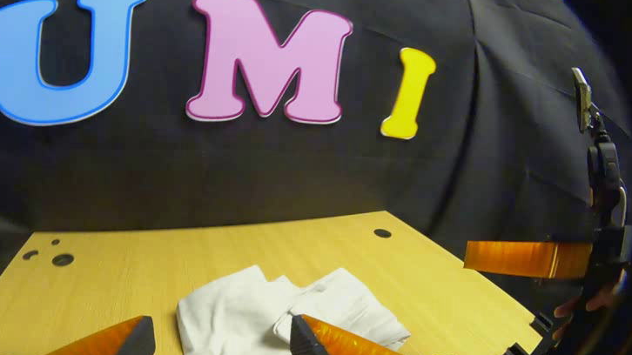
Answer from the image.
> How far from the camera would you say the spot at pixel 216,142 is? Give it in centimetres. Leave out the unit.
54.7
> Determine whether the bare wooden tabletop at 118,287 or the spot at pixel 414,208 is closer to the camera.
bare wooden tabletop at 118,287
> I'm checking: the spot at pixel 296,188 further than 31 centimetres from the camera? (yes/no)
yes
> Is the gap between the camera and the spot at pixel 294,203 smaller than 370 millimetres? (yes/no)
no
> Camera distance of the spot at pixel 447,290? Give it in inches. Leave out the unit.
21.7
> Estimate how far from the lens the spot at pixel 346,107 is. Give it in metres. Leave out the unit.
0.666
